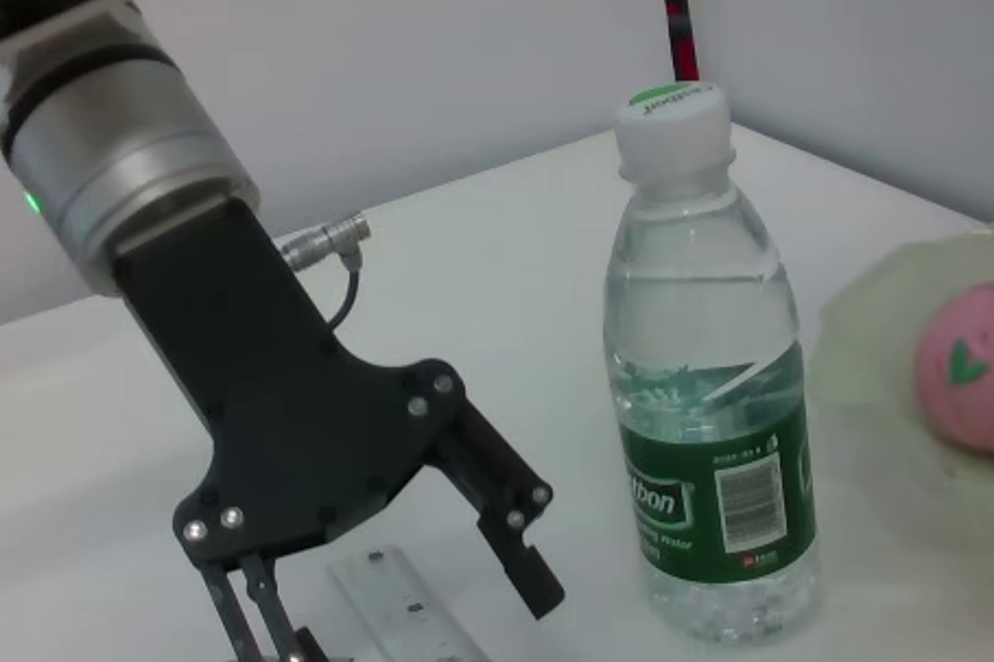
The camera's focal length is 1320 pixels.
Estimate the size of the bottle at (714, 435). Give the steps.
Real span: about 18.1 cm
Edges: (668, 87), (742, 644)
Span in the image = sqrt((742 - 668)^2 + (644 - 87)^2) = 562 px
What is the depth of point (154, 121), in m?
0.356
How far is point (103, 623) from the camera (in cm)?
52.3
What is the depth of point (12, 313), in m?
0.853
